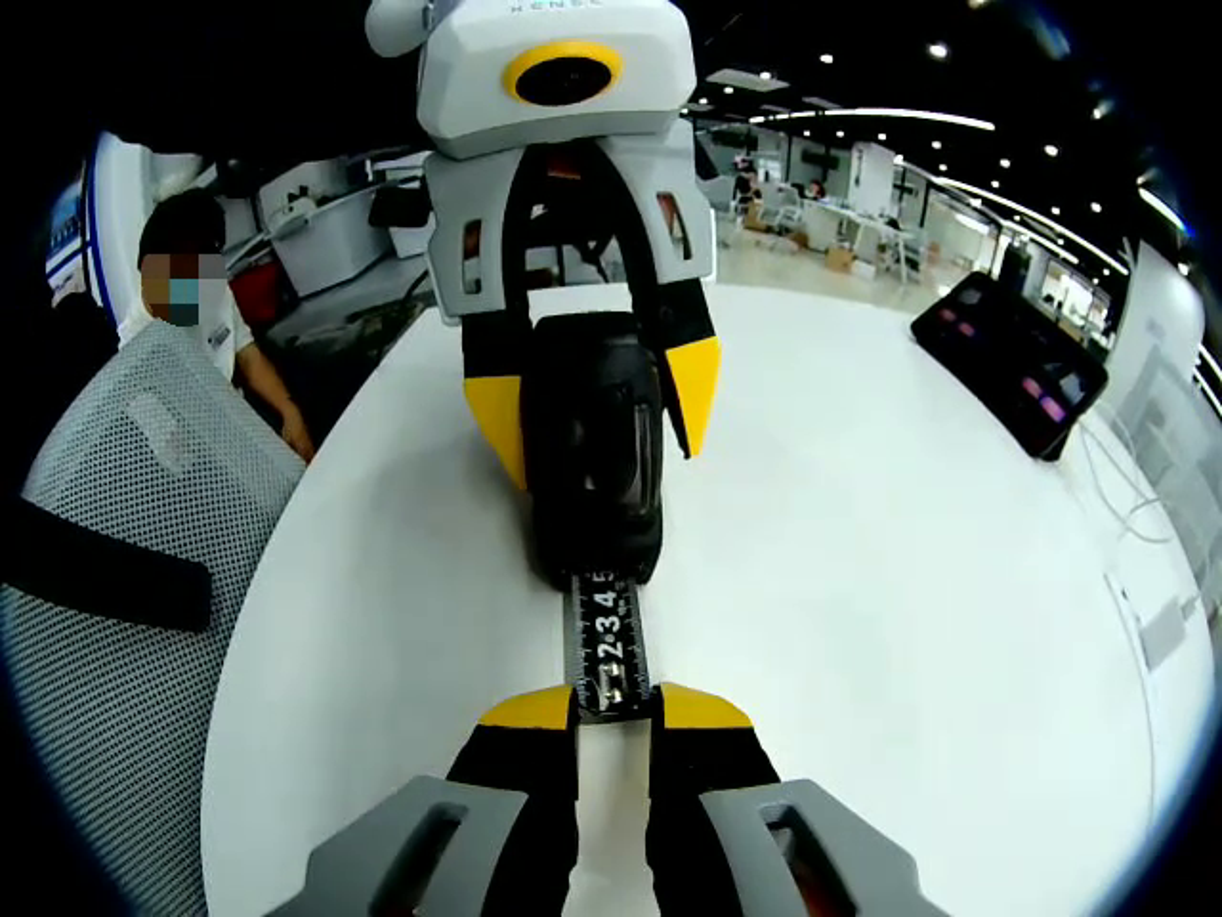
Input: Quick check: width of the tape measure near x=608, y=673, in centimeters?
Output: 2.5 centimeters
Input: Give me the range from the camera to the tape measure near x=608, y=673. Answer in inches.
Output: 4.8 inches
